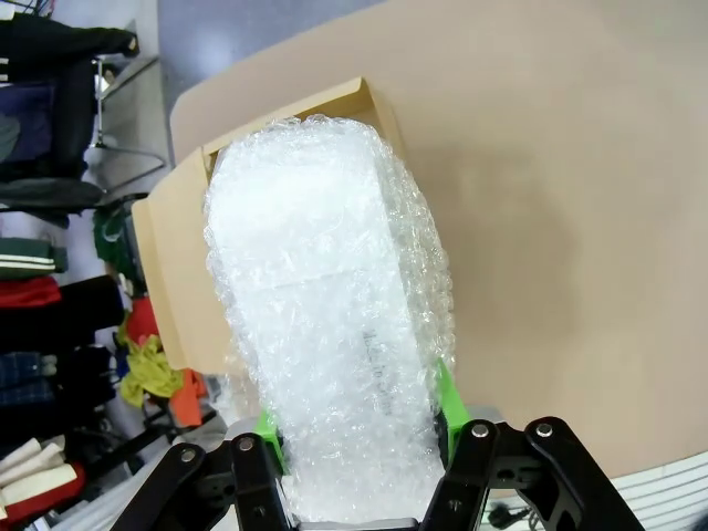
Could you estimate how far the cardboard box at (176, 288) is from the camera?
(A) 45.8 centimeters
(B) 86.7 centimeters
(A)
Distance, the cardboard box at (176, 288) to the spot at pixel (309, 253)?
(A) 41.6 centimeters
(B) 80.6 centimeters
(A)
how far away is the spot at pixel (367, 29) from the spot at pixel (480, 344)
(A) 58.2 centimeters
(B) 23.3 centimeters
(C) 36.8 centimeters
(C)
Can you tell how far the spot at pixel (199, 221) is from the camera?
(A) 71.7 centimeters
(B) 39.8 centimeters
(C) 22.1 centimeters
(B)
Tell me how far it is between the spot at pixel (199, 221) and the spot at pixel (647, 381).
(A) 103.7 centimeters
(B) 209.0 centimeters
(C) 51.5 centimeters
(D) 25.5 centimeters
(C)
